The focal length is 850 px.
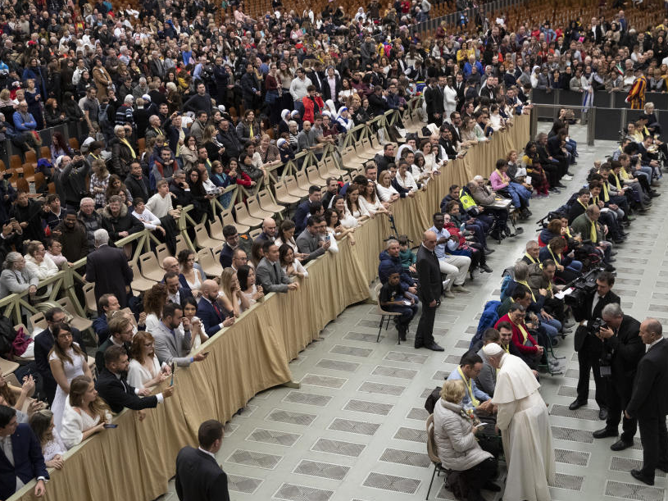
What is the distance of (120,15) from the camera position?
2633cm

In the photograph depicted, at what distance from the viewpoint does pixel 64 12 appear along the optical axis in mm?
23602

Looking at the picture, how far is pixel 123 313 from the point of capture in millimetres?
8082

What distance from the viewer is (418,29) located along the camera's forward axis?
32600 mm

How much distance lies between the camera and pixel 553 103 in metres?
24.0

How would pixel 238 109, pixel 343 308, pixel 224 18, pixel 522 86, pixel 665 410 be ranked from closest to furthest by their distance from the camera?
1. pixel 665 410
2. pixel 343 308
3. pixel 238 109
4. pixel 522 86
5. pixel 224 18

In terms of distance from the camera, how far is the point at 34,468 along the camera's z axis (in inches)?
262

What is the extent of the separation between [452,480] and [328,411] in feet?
7.00

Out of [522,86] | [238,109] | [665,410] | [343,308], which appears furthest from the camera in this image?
[522,86]

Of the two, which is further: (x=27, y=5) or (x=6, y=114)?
(x=27, y=5)

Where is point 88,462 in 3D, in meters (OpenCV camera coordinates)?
(-2.05, 1.77, 7.13)

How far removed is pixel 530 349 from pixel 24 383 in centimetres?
523

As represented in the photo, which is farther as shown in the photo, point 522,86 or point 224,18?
point 224,18

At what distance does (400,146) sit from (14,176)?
24.0ft

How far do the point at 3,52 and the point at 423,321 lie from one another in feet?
41.3

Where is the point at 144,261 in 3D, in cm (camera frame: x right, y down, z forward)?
(-270, 16, 1218)

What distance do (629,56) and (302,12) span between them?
503 inches

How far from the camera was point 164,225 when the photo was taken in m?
12.8

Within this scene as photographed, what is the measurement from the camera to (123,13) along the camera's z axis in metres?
26.1

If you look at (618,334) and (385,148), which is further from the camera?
(385,148)

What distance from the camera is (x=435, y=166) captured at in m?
15.7

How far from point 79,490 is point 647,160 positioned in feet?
47.0

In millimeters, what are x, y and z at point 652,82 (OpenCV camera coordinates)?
(8800, -4638, 23652)
